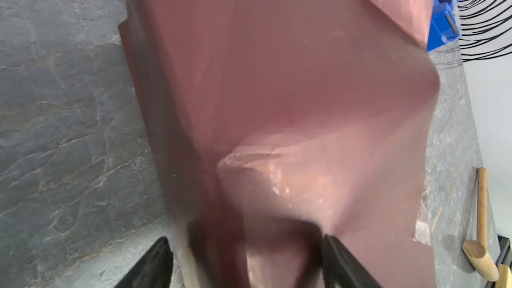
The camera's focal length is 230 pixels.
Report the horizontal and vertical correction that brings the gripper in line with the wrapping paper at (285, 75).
Right by 14 millimetres, up by 61 millimetres
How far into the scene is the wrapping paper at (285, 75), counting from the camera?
87 millimetres
